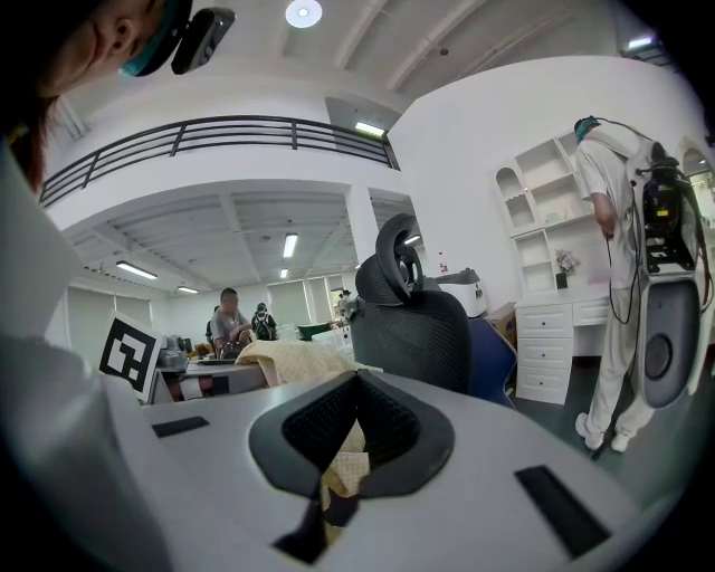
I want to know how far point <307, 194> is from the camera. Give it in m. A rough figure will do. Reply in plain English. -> In camera coordinates, point <307, 194> has a depth of 2.2 m.
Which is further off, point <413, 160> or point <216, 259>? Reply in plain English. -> Depth comparison of point <413, 160> and point <216, 259>: the farther is point <216, 259>.
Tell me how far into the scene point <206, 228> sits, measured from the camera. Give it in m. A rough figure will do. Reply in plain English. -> Point <206, 228> sits 2.1 m from the camera.
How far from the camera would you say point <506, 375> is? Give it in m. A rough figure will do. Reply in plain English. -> The camera is separated from point <506, 375> by 0.6 m.
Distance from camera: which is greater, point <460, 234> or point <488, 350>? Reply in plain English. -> Comparing point <460, 234> with point <488, 350>, the object at greater depth is point <460, 234>.
